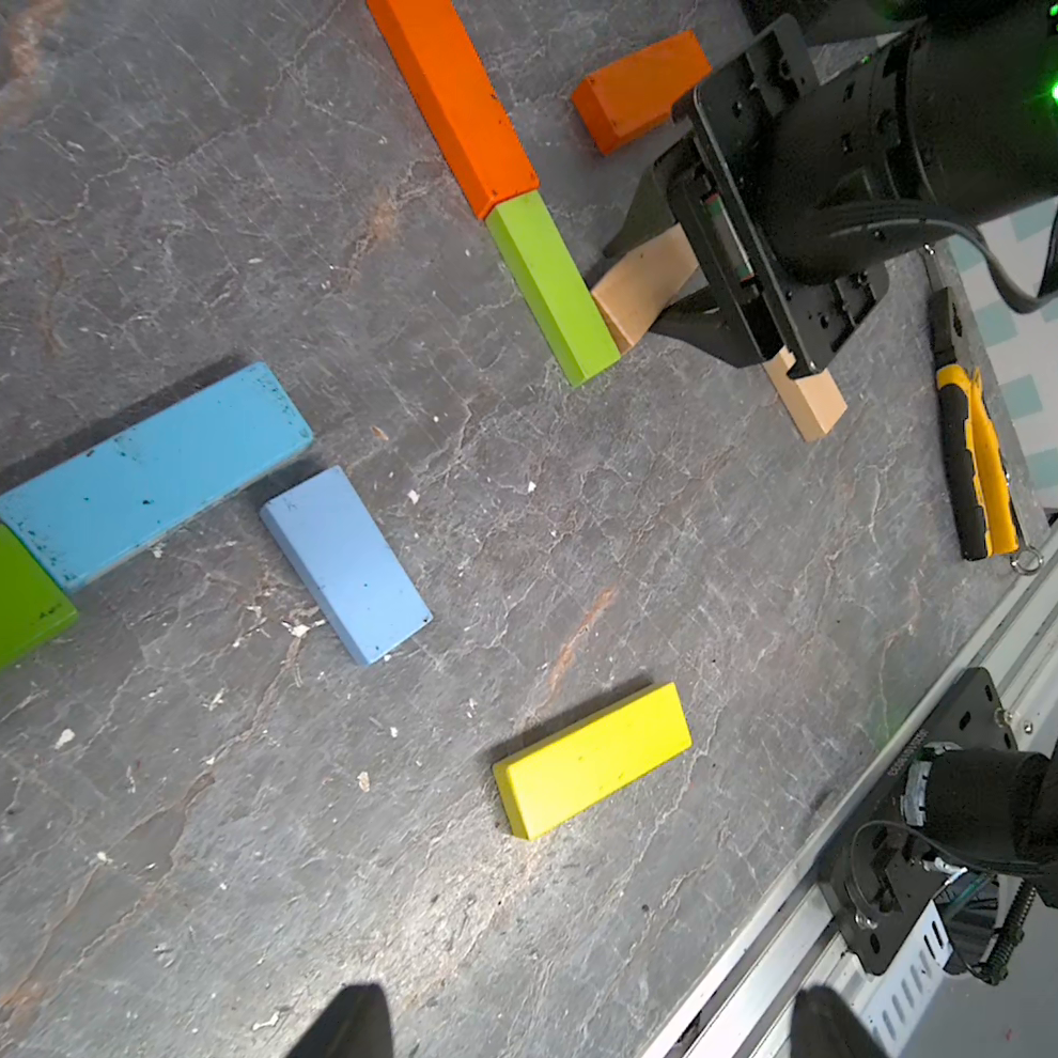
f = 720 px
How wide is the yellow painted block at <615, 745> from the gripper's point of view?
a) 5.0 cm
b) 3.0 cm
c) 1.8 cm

b)

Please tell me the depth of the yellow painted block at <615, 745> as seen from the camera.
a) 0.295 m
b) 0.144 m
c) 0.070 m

a)

